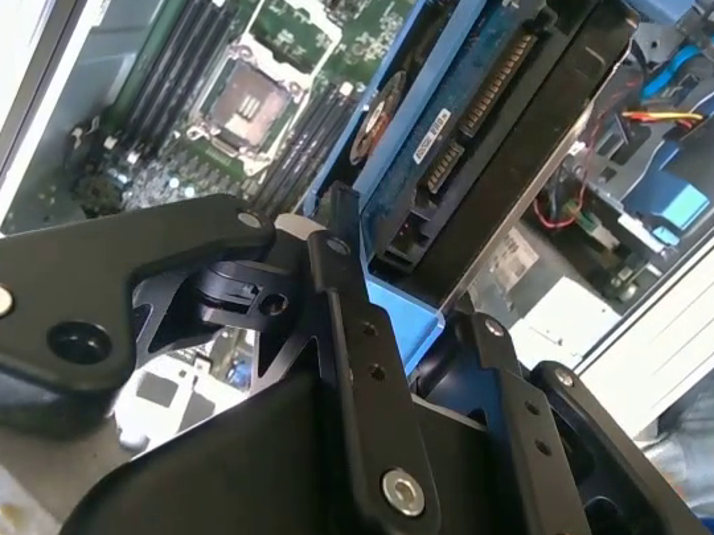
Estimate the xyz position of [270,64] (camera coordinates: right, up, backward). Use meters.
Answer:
(-0.072, 0.170, -0.435)

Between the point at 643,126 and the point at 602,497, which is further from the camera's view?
the point at 643,126

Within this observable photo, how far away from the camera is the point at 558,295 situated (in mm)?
371

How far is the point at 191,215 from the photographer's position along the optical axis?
0.102 metres

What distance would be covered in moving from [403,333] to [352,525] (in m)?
0.071

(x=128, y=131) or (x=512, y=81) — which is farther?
(x=128, y=131)

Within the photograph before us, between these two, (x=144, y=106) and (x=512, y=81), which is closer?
(x=512, y=81)

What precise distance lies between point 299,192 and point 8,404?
0.429 meters

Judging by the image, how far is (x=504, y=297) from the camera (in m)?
0.408

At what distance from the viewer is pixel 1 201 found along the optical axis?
13.37 inches

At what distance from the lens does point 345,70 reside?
440 millimetres

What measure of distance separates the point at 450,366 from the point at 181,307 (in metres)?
0.061

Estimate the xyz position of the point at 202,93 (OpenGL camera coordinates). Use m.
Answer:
(-0.131, 0.148, -0.445)

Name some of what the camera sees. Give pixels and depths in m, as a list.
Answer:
- disk (480,116): 0.125 m

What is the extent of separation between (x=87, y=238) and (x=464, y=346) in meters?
0.079

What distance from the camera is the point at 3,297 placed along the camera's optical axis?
0.224 ft

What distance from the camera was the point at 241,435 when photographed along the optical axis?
0.073m

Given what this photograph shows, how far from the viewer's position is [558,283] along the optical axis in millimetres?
368
